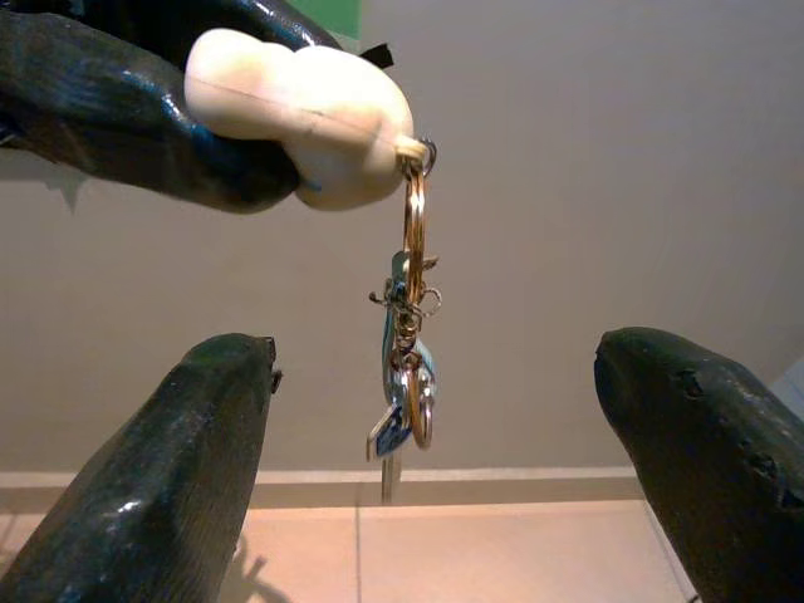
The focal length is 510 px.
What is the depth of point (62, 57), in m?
0.083
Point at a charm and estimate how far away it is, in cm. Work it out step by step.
Location: (303, 113)
Opposite edges: (208, 32), (401, 182)
Size in pixels = sqrt((401 - 208)**2 + (182 - 32)**2) = 244 px
Actual size ~ 3.8 cm
Distance from the camera = focal length * actual size / size in pixels = 510 * 3.8 / 244 = 7.9 cm
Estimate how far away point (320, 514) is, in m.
0.849
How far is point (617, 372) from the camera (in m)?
0.094
